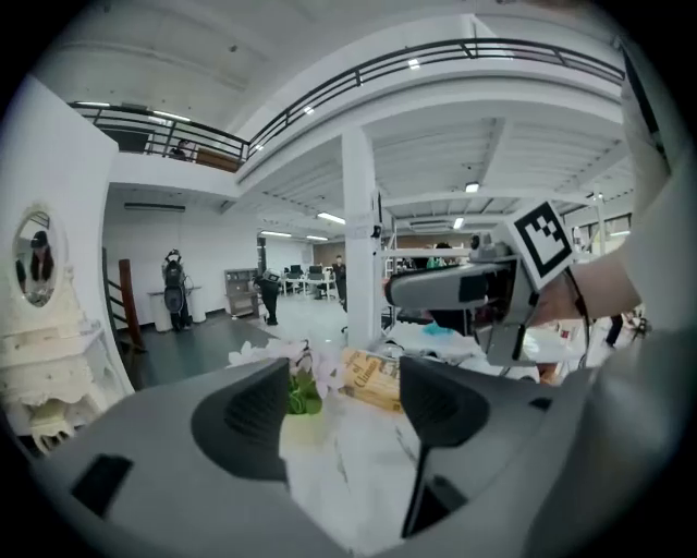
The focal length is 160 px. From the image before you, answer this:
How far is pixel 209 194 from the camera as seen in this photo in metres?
2.070

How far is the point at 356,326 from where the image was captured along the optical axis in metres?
1.405

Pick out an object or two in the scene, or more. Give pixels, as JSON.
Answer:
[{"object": "flowers", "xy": [261, 354]}]

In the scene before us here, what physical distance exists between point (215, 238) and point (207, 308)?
160.7 centimetres

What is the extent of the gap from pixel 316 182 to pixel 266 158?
3.363 feet

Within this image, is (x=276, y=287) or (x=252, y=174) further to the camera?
(x=276, y=287)

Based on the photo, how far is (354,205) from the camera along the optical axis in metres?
1.301

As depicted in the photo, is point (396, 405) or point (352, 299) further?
point (352, 299)

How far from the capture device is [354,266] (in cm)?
136.2

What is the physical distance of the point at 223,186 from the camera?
7.163 feet

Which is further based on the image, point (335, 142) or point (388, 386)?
point (335, 142)

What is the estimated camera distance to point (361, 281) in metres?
1.348

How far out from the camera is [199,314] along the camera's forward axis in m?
2.553

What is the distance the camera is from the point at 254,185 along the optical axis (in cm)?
213.6

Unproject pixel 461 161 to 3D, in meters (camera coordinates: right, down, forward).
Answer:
(1.731, -1.802, 1.894)

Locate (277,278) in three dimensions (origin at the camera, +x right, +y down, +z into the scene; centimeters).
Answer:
(-147.4, -1.8, 324.8)

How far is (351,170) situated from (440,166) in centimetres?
188.0

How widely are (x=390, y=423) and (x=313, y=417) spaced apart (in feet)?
0.524
